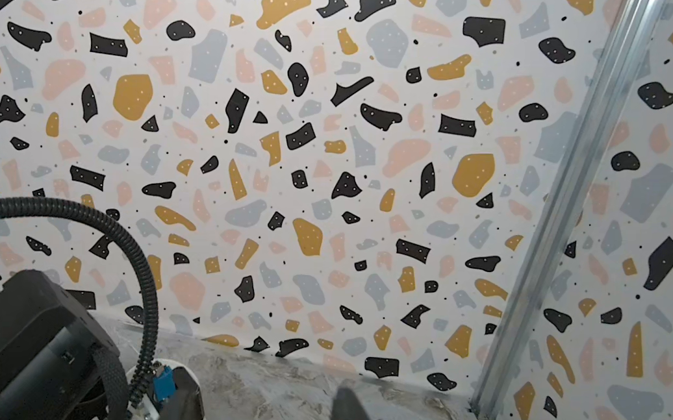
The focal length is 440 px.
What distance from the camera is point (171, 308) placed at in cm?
68.7

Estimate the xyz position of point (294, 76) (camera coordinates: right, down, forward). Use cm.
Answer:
(-6.1, -17.6, 59.7)

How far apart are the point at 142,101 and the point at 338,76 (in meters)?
0.28

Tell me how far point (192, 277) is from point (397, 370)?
0.36m

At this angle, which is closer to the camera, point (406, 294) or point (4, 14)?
point (4, 14)

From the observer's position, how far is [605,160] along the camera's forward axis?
2.148 ft

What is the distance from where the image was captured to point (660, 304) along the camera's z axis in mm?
566

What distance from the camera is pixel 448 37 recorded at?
0.61 meters

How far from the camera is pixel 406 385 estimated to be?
760 millimetres

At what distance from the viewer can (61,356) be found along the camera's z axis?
211 millimetres

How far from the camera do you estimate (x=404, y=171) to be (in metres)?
0.66

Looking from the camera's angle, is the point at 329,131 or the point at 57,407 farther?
the point at 329,131

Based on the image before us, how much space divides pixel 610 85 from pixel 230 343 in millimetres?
643

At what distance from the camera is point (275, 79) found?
59.4cm

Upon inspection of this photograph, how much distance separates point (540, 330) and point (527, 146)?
253 mm

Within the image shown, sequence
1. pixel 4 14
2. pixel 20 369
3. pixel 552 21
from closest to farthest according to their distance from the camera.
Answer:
pixel 20 369 < pixel 4 14 < pixel 552 21

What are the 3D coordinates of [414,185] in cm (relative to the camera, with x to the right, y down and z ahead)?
(10.8, -3.7, 67.2)

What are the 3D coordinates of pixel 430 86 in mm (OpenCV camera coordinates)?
(126, -164, 627)

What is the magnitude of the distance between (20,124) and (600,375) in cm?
82.7

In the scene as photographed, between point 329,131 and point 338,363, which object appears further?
point 338,363

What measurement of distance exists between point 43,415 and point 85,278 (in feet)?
1.67

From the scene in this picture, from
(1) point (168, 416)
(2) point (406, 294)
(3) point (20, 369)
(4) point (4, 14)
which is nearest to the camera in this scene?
(1) point (168, 416)

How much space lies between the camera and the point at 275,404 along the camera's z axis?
0.62 metres
